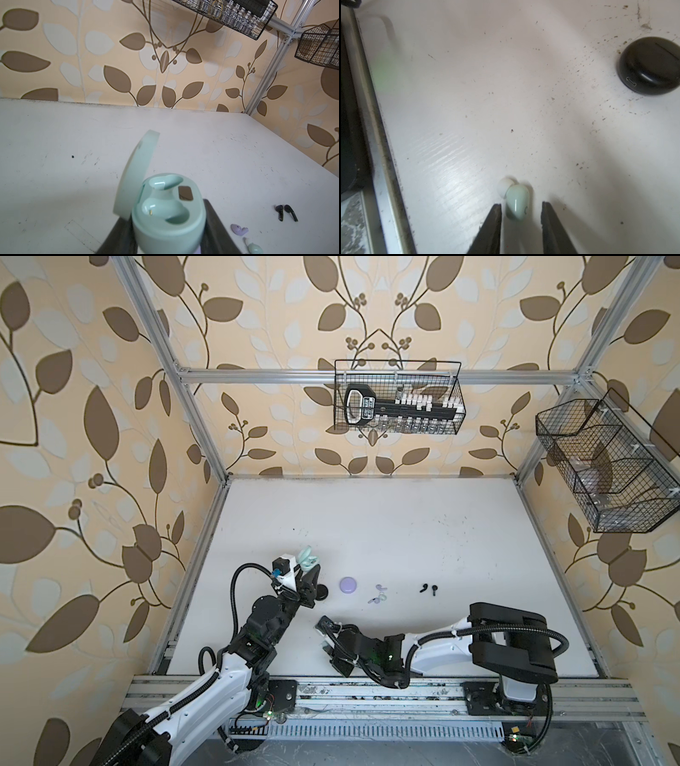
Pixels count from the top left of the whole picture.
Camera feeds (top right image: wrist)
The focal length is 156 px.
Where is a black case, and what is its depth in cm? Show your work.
Pixel: (653, 64)
Endpoints: (653, 36), (653, 95)
Size in the image = 95 - 36 = 59 px
Actual size ≈ 4.7 cm
Distance = focal length * actual size / size in the image = 156 * 4.7 / 59 = 12.4 cm
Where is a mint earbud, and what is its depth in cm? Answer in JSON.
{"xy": [516, 203], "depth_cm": 10.1}
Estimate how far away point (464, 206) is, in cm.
10.9
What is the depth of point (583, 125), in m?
0.126
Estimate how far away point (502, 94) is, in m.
0.140
